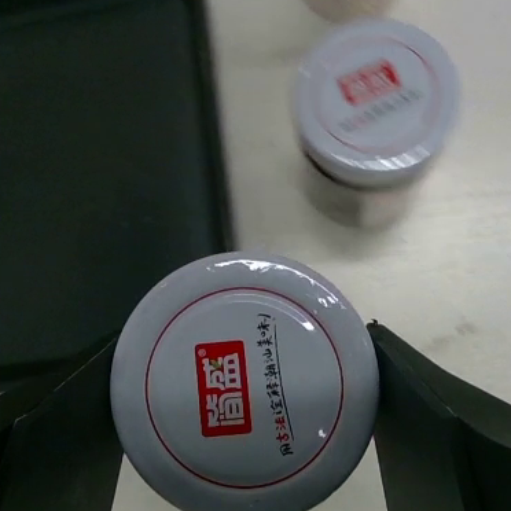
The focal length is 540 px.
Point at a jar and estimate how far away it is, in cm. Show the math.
Location: (377, 96)
Endpoints: (296, 122), (453, 122)
Apparent span = 453 - 296 = 157 px
Actual span ≈ 5.6 cm
Distance from the camera = focal length · actual span / apparent span = 540 · 5.6 / 157 = 19.3 cm
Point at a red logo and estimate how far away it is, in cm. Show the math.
Location: (224, 392)
Endpoints: (219, 343), (227, 435)
Apparent span = √((227 - 219)² + (435 - 343)²) = 92 px
Actual span ≈ 1.9 cm
Distance from the camera = focal length · actual span / apparent span = 540 · 1.9 / 92 = 11.2 cm
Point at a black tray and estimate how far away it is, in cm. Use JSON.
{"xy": [35, 176], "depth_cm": 31.0}
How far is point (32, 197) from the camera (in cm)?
30.8
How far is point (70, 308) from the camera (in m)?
0.29
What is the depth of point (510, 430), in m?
0.07
